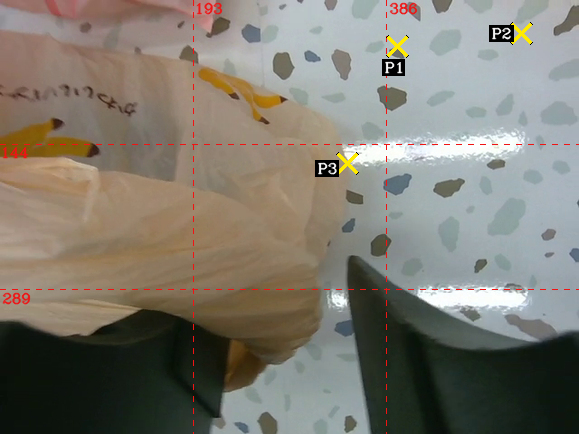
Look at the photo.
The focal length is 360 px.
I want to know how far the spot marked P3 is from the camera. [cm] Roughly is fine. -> 24
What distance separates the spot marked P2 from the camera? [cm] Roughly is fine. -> 21
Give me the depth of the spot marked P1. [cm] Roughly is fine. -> 23
